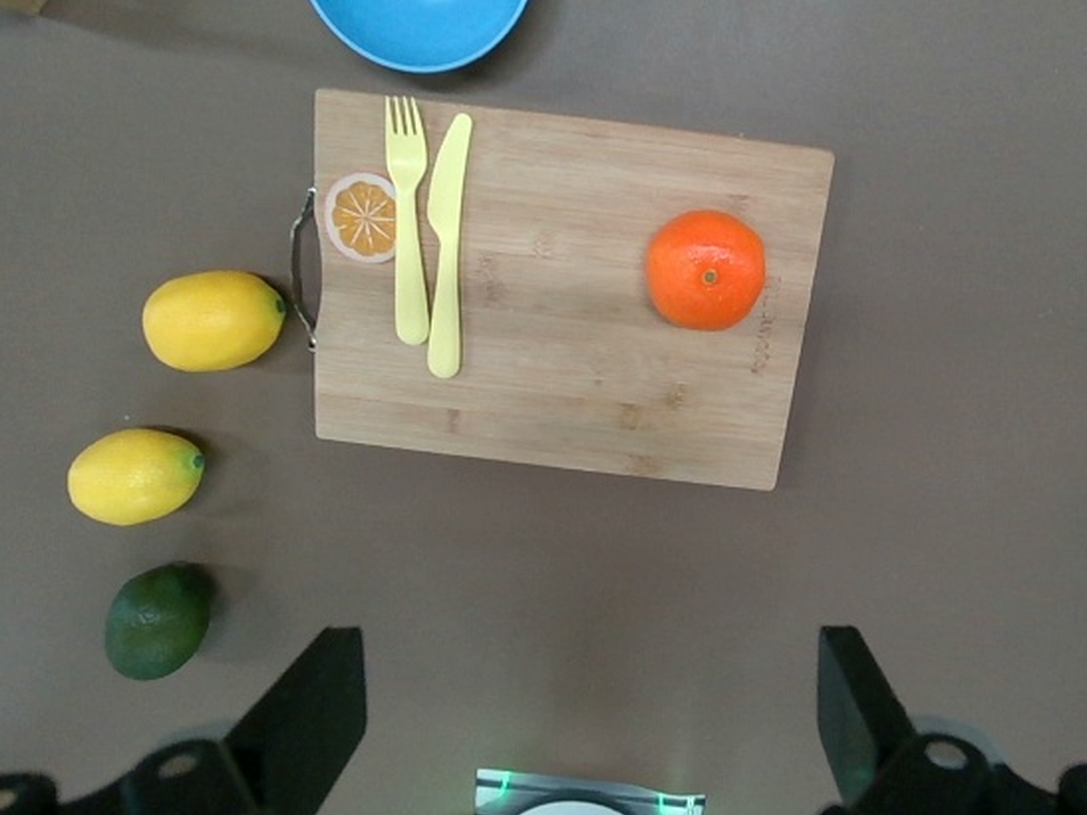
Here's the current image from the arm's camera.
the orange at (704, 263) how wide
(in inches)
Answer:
Just about 2.7 inches.
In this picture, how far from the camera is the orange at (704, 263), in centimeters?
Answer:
Depth: 44.8 centimeters.
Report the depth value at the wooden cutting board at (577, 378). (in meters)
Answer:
0.530 meters.
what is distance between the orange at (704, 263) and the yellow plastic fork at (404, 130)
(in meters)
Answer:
~0.208 meters
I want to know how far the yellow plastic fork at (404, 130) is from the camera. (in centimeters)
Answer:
I'd estimate 48.2 centimeters.
